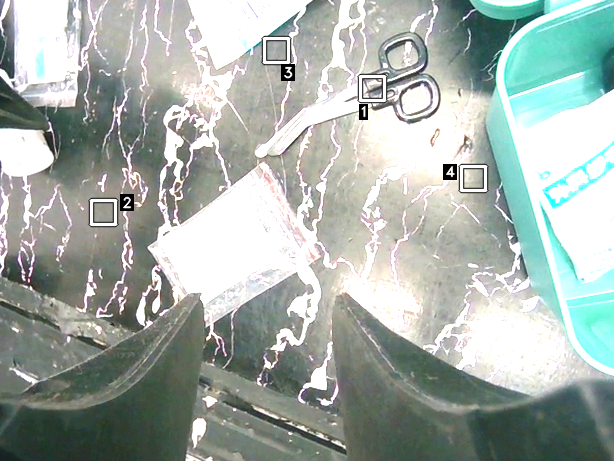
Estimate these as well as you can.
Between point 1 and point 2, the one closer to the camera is point 1.
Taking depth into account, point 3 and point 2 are 22.0 centimetres apart.
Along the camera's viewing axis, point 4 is 32.5 centimetres out.
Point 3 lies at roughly 36.0 centimetres from the camera.
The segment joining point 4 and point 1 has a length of 9.6 centimetres.
